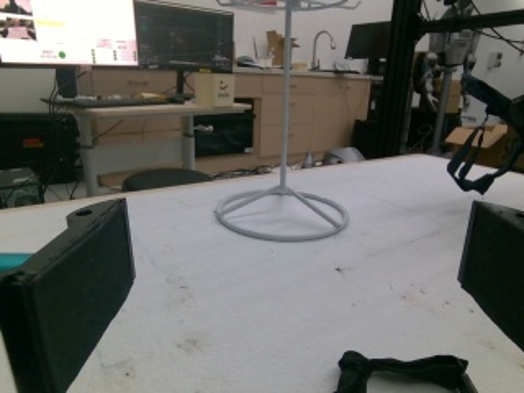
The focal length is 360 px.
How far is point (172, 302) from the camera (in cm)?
22.3
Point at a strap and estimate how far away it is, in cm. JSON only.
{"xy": [439, 369], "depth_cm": 16.5}
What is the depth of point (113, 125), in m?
2.396
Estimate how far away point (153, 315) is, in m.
0.209
